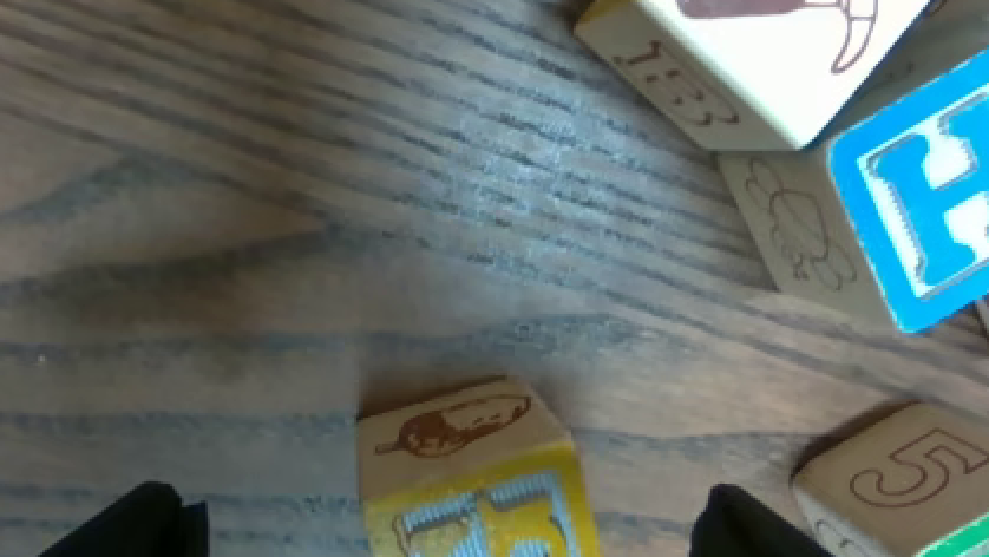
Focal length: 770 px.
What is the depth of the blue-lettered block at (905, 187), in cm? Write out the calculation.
True size ≈ 3.2 cm
Opposite edges: (865, 96), (959, 307)
Size in pixels = √((959 - 865)² + (307 - 96)²) = 231 px
Depth = focal length × true size / size in pixels = 770 × 3.2 / 231 = 10.7 cm
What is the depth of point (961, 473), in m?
0.119
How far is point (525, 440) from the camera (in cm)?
10.5
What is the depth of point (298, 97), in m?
0.123
